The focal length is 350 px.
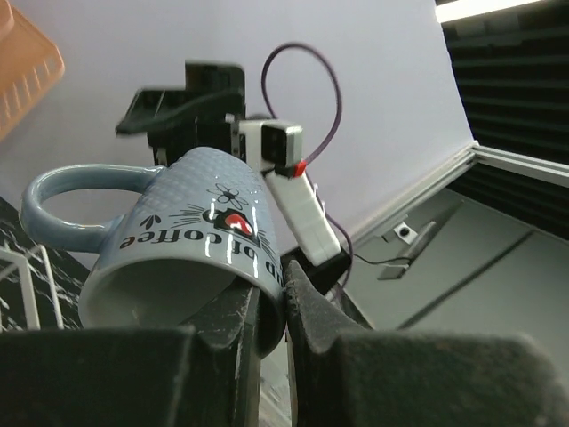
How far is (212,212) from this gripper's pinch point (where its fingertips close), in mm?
40

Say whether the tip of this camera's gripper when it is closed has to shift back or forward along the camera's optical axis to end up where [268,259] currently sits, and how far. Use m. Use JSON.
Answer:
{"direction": "back", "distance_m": 0.031}

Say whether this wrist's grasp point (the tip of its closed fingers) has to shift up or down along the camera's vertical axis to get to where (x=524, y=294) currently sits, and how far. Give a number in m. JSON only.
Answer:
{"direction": "down", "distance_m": 0.451}

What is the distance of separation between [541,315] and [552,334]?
12.3cm

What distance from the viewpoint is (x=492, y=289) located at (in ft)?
7.074

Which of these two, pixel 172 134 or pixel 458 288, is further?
pixel 458 288

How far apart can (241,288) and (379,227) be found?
2.638 feet

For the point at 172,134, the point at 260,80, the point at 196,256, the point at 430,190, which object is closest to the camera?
the point at 196,256

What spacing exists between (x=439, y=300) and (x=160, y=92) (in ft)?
7.688

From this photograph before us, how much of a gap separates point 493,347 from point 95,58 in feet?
2.591

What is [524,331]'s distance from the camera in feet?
6.236

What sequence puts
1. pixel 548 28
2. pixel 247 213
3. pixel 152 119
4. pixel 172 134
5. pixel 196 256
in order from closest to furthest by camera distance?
pixel 196 256
pixel 247 213
pixel 152 119
pixel 172 134
pixel 548 28

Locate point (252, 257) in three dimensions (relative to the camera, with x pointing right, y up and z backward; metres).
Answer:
(-0.008, -0.013, -0.112)

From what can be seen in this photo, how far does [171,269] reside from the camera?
14.7 cm

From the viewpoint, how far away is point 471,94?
90.60 inches

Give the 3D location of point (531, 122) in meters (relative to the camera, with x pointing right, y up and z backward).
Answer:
(1.450, 0.535, -1.971)

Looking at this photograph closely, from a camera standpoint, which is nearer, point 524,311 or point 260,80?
point 260,80

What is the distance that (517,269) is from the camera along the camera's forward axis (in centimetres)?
218.1

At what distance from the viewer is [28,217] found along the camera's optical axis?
12.0 centimetres

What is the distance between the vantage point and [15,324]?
50.2 centimetres

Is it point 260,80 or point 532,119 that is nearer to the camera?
point 260,80

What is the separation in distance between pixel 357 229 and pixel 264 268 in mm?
800

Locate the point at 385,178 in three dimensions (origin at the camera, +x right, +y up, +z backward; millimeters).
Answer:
(263, 92, -854)

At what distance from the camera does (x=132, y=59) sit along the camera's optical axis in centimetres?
67.1

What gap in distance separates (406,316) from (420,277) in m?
0.314

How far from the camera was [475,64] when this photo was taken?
2.145 metres

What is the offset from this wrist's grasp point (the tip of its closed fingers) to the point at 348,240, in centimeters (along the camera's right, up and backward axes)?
(17.6, -4.2, -71.3)
